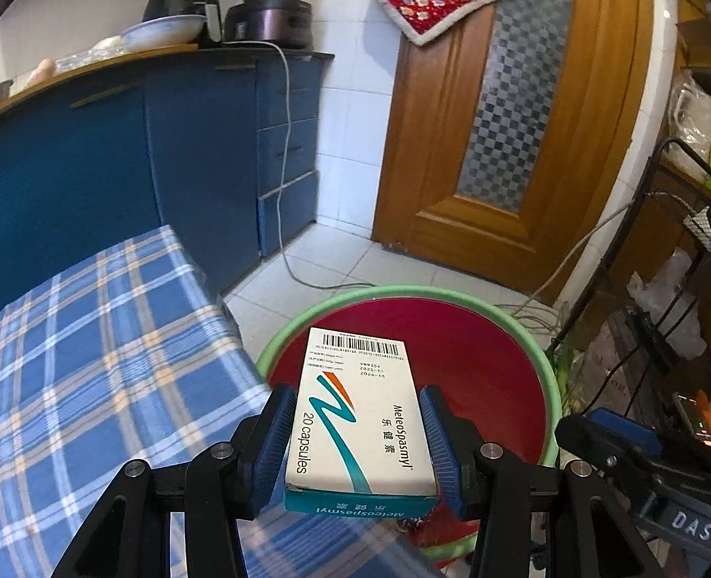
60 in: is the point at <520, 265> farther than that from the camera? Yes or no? no
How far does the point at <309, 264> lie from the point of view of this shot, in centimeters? I'd say 121.7 cm.
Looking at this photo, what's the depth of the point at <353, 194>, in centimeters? About 130.5 cm.
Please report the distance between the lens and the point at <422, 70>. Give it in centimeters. 83.7 cm.
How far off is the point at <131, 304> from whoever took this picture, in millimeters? The camera is 219 mm from the point at <131, 304>.
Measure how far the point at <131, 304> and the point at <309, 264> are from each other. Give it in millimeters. About 1004 mm.
